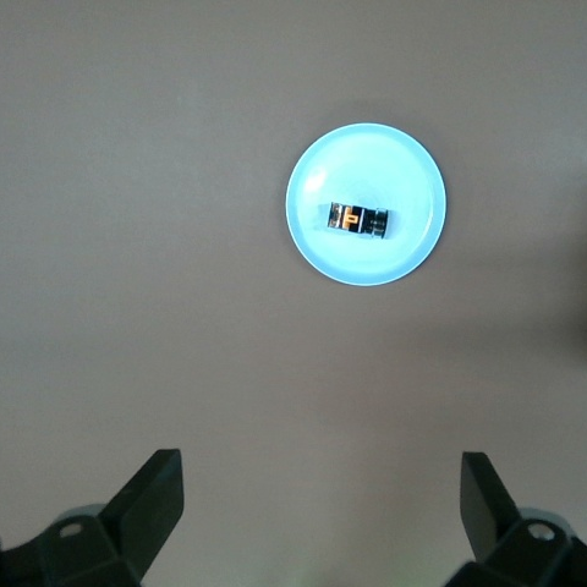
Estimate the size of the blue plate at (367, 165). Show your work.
Physical size: about 18.6 cm
Opposite edges: (366, 124), (366, 285)
Size in the image = 285 - 124 = 161 px
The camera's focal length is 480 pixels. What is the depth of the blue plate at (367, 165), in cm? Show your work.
Depth = focal length * physical size / size in the image = 480 * 18.6 / 161 = 55.5 cm
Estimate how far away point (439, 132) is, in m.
0.550
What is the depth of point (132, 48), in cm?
54.4
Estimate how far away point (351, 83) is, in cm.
54.4
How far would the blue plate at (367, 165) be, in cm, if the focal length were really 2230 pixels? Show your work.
Depth = focal length * physical size / size in the image = 2230 * 18.6 / 161 = 257.6 cm
